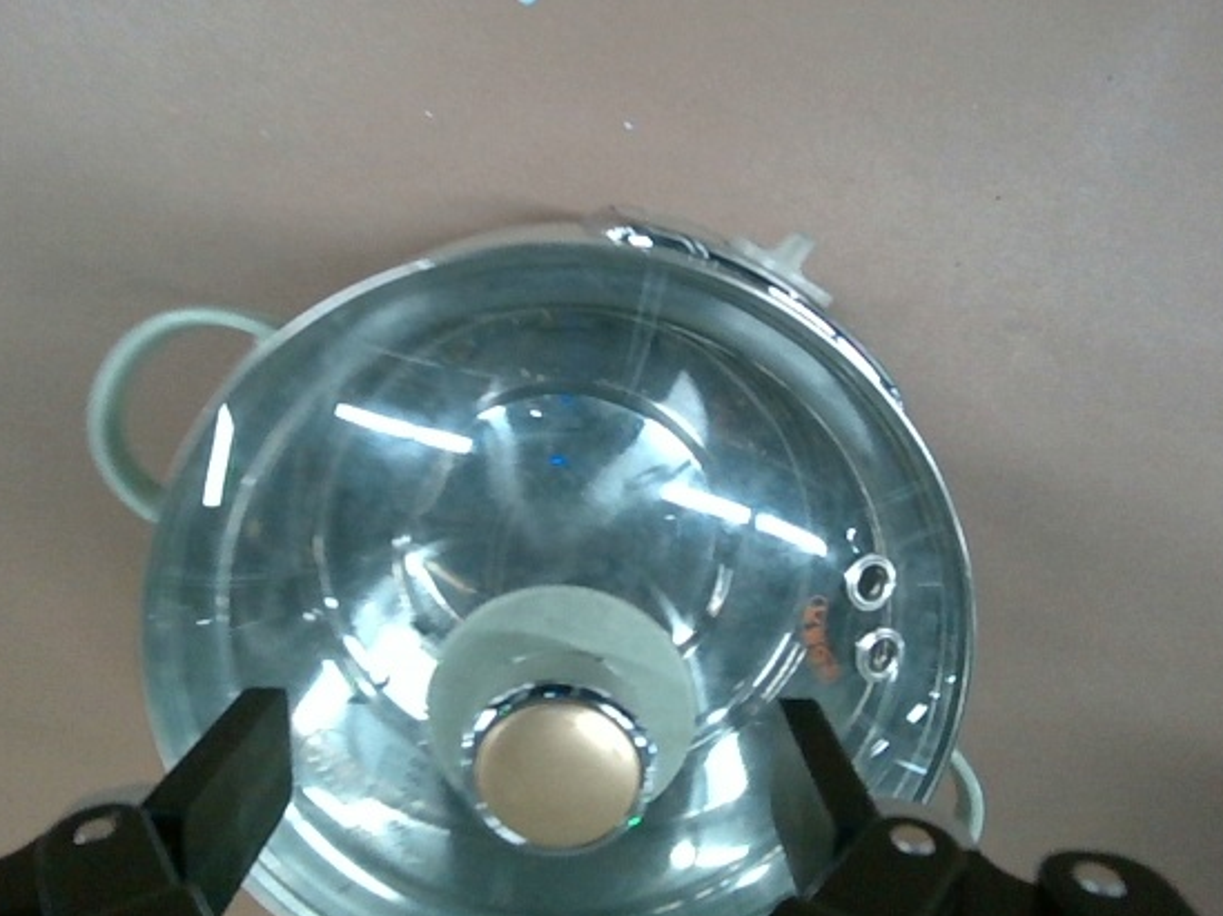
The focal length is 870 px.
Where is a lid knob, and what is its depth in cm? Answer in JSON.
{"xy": [560, 763], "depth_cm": 19.3}
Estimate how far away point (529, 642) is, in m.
0.209
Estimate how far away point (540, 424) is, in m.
0.323
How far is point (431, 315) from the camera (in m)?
0.236
